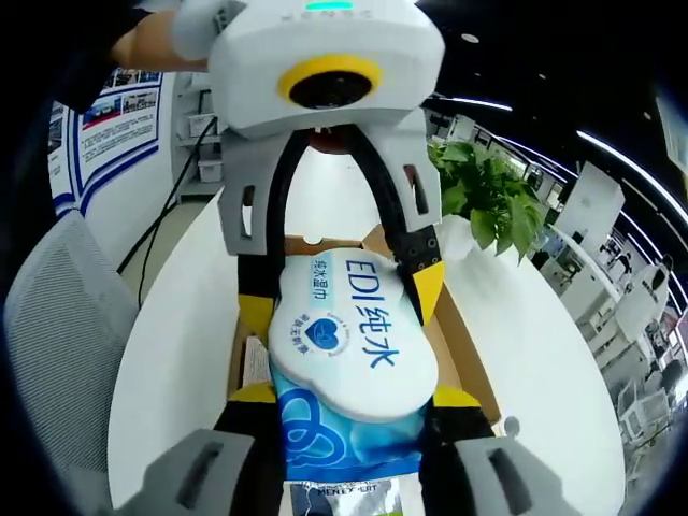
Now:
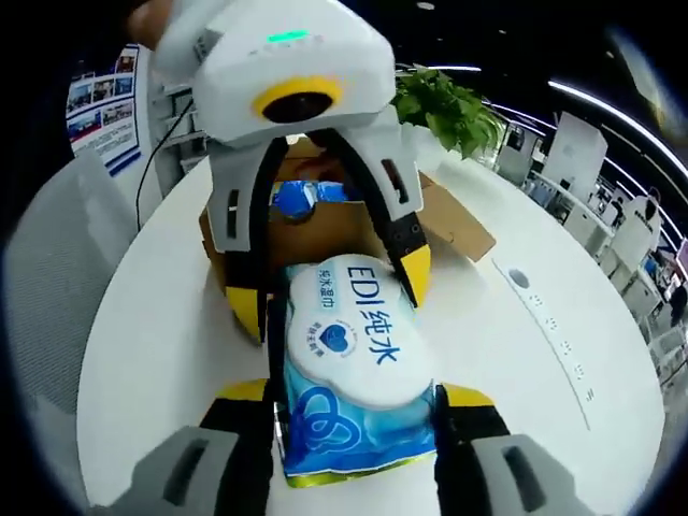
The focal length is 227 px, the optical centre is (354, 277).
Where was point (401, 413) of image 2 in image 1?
moved
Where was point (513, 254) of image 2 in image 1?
[516, 393]
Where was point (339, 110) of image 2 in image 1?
moved
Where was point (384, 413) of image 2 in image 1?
moved
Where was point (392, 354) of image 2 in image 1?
moved
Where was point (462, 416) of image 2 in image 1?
on the gripper
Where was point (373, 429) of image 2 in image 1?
moved
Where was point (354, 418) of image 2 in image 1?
moved
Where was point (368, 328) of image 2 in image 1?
moved
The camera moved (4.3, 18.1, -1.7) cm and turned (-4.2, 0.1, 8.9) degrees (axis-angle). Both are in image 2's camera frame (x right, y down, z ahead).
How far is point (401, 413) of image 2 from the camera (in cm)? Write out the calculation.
Match in image 1: it moved, so can't triangulate
Depth by eye ~ 9.1 cm
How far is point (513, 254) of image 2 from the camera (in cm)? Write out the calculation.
Match in image 1: (516, 393)
Lens distortion: too large to triangulate
Depth by eye ~ 32.3 cm
